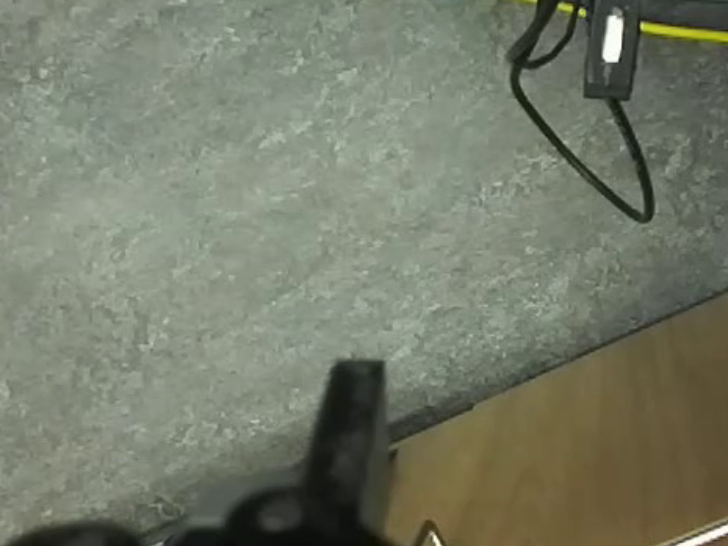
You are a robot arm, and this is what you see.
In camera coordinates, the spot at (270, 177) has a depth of 1.5 m.
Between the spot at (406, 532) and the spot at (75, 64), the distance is 0.9 m.
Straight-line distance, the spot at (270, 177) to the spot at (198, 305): 0.2 m.
